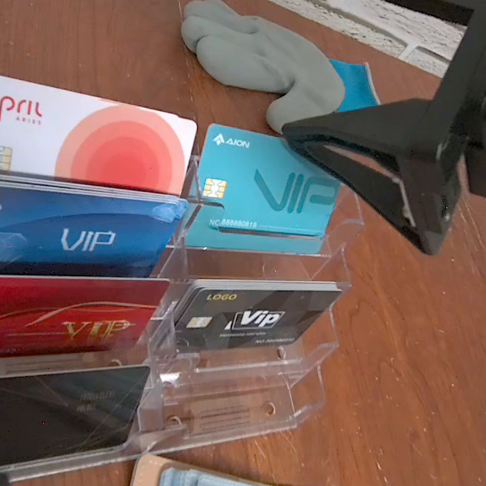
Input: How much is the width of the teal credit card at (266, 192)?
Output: 2 inches
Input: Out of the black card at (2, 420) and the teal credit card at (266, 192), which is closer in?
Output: The black card
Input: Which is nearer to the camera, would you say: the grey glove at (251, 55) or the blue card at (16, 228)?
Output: The blue card
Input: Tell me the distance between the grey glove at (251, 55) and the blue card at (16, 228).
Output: 12 inches
